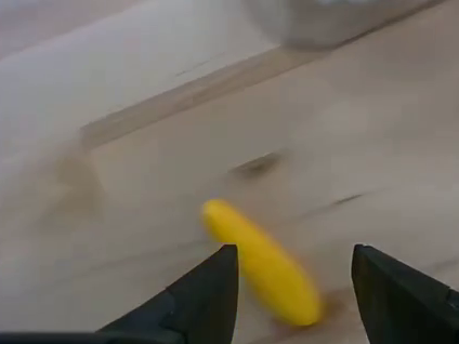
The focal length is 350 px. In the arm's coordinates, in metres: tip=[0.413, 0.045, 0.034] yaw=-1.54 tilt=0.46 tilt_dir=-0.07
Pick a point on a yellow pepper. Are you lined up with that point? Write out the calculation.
Yellow pepper: pixel (264, 265)
Spot straight below the gripper: (285, 253)
Error right in the picture: about -0.009 m
Error up in the picture: about -0.005 m
Picture right, in the arm's axes = (cos(yaw), sin(yaw)) = (cos(-1.54), sin(-1.54)) = (0.031, -1.000)
Picture up, in the arm's axes = (-sin(yaw), cos(yaw)) = (1.000, 0.031)
Move = error right * picture right + error up * picture up = -0.009 * (0.031, -1.000) + (-0.005) * (1.000, 0.031) = (-0.005, 0.009) m
Target = tip + move = (0.413, 0.045) + (-0.005, 0.009) = (0.408, 0.054) m
Distance to move = sqrt((-0.005)^2 + 0.009^2) = 0.010 m
Lined up (within 0.02 m)? 0.010 < 0.02, so yes
